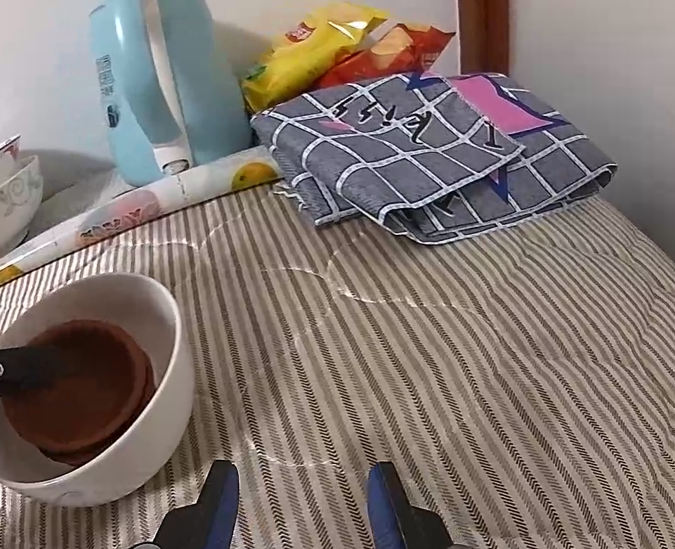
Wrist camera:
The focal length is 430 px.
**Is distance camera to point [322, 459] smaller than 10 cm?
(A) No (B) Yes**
(A)

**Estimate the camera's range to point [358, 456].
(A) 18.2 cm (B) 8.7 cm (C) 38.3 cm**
(A)

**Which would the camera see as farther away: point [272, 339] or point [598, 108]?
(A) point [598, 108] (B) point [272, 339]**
(A)

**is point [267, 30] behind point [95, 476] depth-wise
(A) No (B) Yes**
(B)

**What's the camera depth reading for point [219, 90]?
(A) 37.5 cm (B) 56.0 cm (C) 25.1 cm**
(A)

